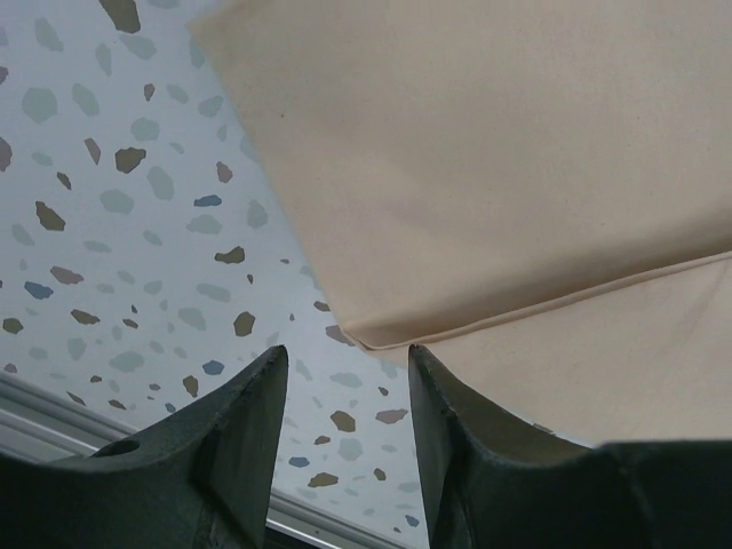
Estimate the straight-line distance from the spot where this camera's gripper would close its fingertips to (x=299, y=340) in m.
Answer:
0.138

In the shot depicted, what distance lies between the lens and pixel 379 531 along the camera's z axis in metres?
0.363

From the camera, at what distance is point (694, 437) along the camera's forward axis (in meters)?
0.280

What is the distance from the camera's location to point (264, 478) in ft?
0.371

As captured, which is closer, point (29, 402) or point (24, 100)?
point (24, 100)

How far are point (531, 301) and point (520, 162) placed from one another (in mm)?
78

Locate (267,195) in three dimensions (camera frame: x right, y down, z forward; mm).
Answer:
(-57, -44, 238)

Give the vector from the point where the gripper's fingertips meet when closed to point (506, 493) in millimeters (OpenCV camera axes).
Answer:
(24, 1, -97)

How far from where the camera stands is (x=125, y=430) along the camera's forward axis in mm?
339

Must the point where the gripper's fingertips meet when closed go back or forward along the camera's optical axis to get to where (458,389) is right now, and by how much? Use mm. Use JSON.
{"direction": "back", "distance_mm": 45}

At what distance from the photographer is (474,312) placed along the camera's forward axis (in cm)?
25.5

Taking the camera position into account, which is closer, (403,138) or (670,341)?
(403,138)

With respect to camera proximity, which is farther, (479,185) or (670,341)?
(670,341)

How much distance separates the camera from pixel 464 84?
7.94 inches

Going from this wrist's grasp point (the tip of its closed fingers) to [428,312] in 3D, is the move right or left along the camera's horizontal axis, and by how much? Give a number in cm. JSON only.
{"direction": "right", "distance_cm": 4.0}

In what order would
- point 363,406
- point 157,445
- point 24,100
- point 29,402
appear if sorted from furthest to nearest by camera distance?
point 29,402, point 363,406, point 24,100, point 157,445

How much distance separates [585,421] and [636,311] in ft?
0.274

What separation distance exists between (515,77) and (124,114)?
0.193 metres

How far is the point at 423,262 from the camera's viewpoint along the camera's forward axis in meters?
0.245

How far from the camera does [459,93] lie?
0.204 metres

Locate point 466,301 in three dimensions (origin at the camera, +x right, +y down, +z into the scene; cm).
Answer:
(5.2, 1.3, 25.3)

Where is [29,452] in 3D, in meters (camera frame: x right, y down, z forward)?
(-0.273, 0.138, 0.349)

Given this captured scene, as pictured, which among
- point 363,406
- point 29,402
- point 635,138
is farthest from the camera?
point 29,402

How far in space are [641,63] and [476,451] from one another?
19.8 centimetres

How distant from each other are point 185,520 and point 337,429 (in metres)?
0.259

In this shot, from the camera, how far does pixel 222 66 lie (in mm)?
209

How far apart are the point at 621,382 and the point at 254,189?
242 mm
